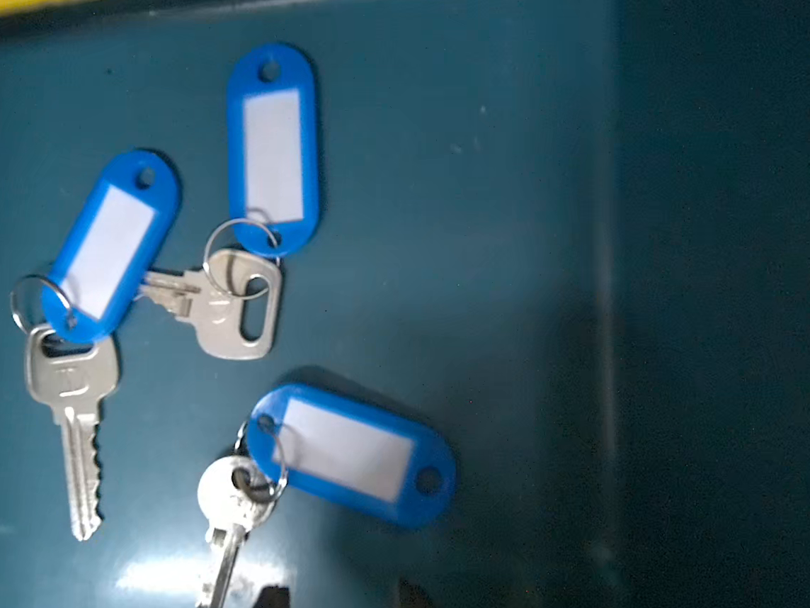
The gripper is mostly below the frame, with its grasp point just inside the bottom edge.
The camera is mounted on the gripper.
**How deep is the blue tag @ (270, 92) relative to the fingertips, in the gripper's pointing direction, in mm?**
about 68 mm

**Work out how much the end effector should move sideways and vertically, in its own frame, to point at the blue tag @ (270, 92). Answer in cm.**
1.8 cm to the left; 8.5 cm up

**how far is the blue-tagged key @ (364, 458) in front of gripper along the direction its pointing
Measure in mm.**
about 27 mm

